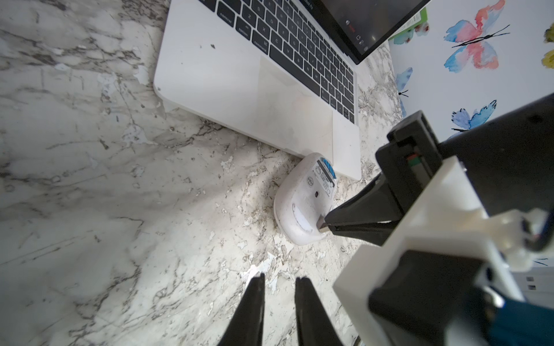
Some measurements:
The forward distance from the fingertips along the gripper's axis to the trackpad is 17.5 cm.
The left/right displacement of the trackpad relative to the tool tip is 1.7 cm right.
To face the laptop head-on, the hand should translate 2.4 cm left and 9.2 cm up.
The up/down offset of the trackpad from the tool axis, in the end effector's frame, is 3.8 cm up.
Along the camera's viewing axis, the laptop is 20.6 cm out.
